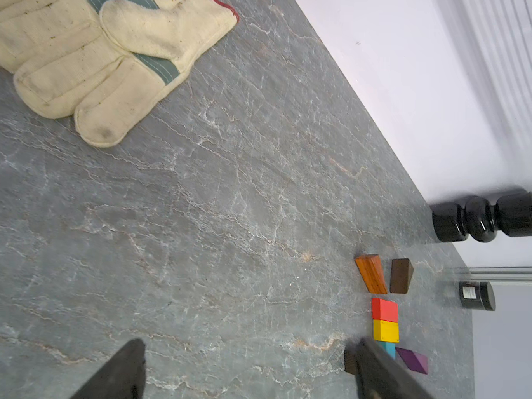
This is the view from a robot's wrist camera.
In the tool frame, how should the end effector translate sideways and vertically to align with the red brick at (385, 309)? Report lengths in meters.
0.227 meters right, 0.247 meters down.
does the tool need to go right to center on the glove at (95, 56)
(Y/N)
N.
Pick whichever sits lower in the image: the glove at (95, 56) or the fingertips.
The fingertips.
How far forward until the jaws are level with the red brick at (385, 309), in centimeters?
24.7 centimeters.
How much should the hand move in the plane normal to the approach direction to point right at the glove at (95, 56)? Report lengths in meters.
0.126 meters left, 0.093 meters up.
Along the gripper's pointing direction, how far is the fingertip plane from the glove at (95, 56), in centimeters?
18.7 centimeters.
